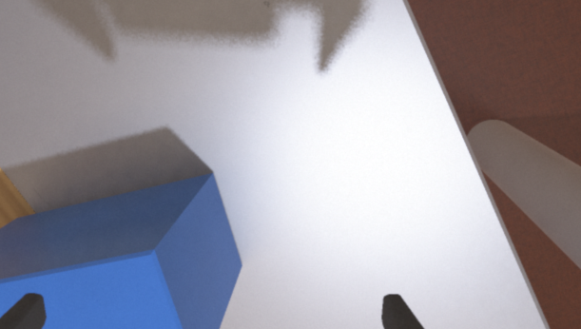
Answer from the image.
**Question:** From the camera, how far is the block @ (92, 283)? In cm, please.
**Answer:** 15 cm.

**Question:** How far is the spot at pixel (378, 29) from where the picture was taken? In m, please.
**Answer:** 0.19 m.

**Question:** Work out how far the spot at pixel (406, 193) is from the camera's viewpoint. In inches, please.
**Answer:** 8 in.

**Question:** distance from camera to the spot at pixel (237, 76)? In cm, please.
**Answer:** 21 cm.

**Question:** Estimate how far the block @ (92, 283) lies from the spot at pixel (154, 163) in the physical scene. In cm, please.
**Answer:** 8 cm.

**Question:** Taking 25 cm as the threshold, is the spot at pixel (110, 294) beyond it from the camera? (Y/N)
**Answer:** N.

